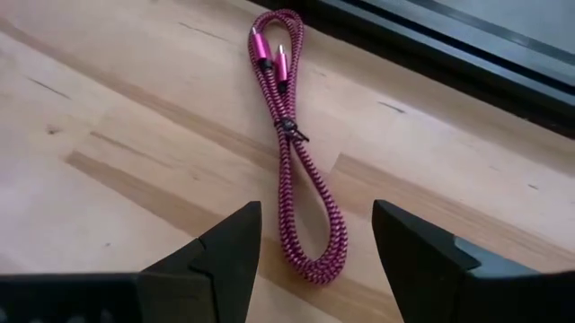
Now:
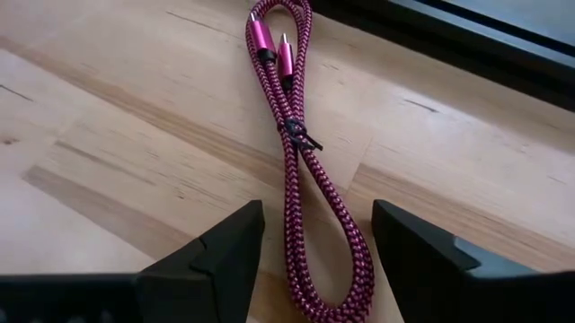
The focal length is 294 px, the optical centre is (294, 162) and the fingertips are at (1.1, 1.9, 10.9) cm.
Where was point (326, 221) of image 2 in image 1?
[311, 196]
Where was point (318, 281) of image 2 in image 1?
[307, 242]
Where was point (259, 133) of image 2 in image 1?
[257, 127]
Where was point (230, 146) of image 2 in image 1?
[233, 138]
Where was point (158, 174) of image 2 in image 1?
[175, 160]
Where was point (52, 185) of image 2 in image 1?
[90, 167]
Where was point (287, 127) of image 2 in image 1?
[281, 123]
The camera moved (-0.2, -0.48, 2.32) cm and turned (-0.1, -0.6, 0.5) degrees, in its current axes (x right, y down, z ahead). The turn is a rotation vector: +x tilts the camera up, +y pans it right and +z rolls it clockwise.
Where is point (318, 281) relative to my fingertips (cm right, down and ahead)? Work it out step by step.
In image 1: (307, 242)
Lens distortion: small
Without the rotation = (307, 242) rotated by (0.1, 0.6, -0.5) degrees = (311, 241)
Disparity in y = 241 - 281 = -40 px
Pixels from centre = 241 - 162 = 79 px
Depth = (focal length * move down - pixels from centre * move ahead) / disparity = (294 * (-0.48) - 79 * 2.32) / (-40) = (-141.12 - 183.28) / (-40) = -324.4 / (-40) = 8.1 cm
Right of the camera = (x - centre x) * depth / focal length = (318 - 294) * 8.1 / 294 = 0.7 cm
Down from the camera = (y - centre y) * depth / focal length = (281 - 162) * 8.1 / 294 = 3.3 cm
Offset = (right, down, depth) - fingertips = (0.7, 3.3, 8.1) - (1.1, 1.9, 10.9) = (-0.4, 1.4, -2.8) cm
Would the fingertips close on that exact spot? maybe
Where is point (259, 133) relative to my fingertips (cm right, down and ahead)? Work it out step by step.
In image 1: (257, 127)
Lens distortion: small
Without the rotation = (257, 127) rotated by (0.1, 0.6, -0.5) degrees = (260, 127)
Disparity in y = 127 - 133 = -6 px, too small to triangulate
Depth by eye ≈ 10.6 cm
Right of the camera = (x - centre x) * depth / focal length = (259 - 294) * 10.6 / 294 = -1.3 cm
Down from the camera = (y - centre y) * depth / focal length = (133 - 162) * 10.6 / 294 = -1.0 cm
Offset = (right, down, depth) - fingertips = (-1.3, -1.0, 10.6) - (1.1, 1.9, 10.9) = (-2.4, -2.9, -0.3) cm
Would the fingertips close on that exact spot? no
